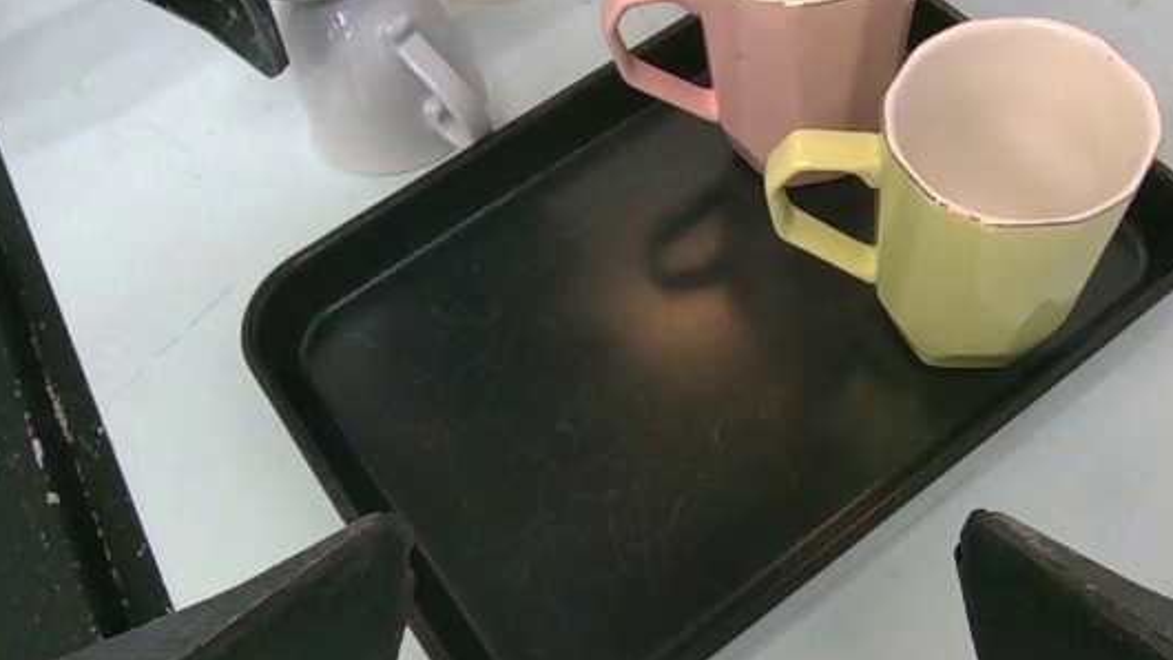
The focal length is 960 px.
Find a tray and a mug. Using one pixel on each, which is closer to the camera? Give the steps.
Tray: pixel (572, 373), depth ≈ 39.1 cm
Mug: pixel (1008, 158), depth ≈ 32.2 cm
Comparison: 32.2 < 39.1
Answer: mug
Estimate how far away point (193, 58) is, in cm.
49.2
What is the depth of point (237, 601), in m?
0.104
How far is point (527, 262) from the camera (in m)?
0.416
